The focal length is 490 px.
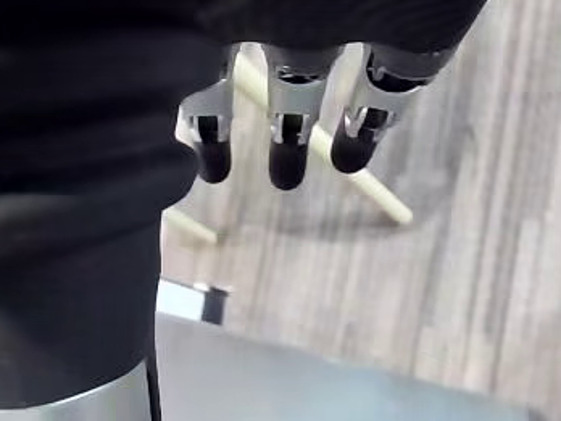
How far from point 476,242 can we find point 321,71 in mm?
566

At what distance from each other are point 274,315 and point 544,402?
402 mm

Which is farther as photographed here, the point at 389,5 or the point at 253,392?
the point at 253,392

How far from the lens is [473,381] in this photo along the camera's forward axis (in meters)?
0.575

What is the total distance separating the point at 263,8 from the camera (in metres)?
0.072

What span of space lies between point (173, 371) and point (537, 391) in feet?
1.660

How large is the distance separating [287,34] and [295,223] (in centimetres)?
76.0

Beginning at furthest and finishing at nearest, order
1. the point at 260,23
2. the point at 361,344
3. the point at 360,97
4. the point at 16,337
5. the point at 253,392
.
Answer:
the point at 361,344 → the point at 253,392 → the point at 360,97 → the point at 260,23 → the point at 16,337

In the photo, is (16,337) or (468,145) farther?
(468,145)

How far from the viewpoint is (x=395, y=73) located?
0.119m

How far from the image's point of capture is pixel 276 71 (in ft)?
0.445

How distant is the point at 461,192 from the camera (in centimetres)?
67.5

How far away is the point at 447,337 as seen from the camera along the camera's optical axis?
61.5cm

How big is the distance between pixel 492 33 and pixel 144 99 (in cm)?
77.1

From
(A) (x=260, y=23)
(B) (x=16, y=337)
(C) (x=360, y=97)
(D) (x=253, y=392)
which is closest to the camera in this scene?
(B) (x=16, y=337)

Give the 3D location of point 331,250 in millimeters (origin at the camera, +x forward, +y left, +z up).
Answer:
(775, -78, -64)

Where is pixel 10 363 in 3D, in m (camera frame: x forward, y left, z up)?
(0.055, 0.033, -0.019)

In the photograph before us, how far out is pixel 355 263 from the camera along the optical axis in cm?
73.8

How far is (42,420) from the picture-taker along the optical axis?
0.058 meters

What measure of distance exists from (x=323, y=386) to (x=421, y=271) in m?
0.471

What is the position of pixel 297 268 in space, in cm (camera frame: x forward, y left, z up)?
(80.6, -2.7, -9.6)

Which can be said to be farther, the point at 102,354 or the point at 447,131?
the point at 447,131

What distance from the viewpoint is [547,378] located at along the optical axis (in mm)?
534
